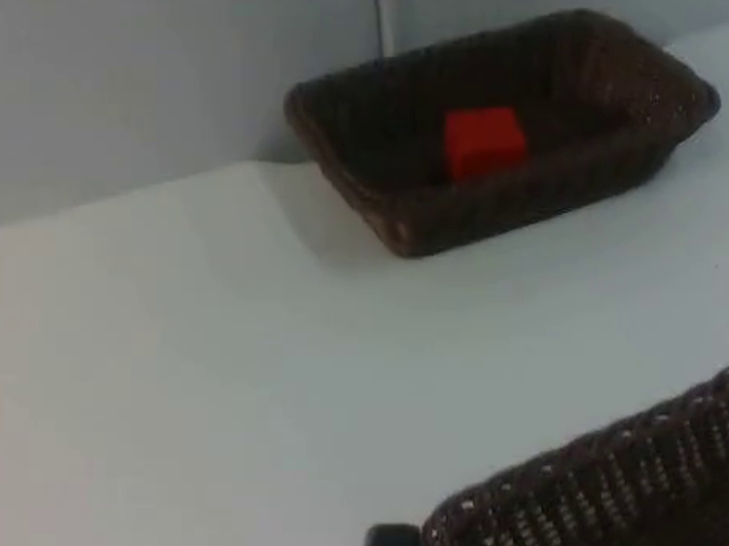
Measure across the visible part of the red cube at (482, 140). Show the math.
True size ≈ 5.6 cm
Edge pixels: (445, 150), (521, 130)
Apparent size = √((521 − 445)² + (150 − 130)²) = 79 px
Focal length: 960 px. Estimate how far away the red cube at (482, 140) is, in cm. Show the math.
Distance = focal length × true size / apparent size = 960 × 5.6 / 79 = 68.1 cm
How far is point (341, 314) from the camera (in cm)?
66.4
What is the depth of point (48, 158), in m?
0.742
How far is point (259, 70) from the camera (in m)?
0.765
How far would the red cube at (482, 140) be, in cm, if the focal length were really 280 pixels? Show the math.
Distance = focal length × true size / apparent size = 280 × 5.6 / 79 = 19.8 cm
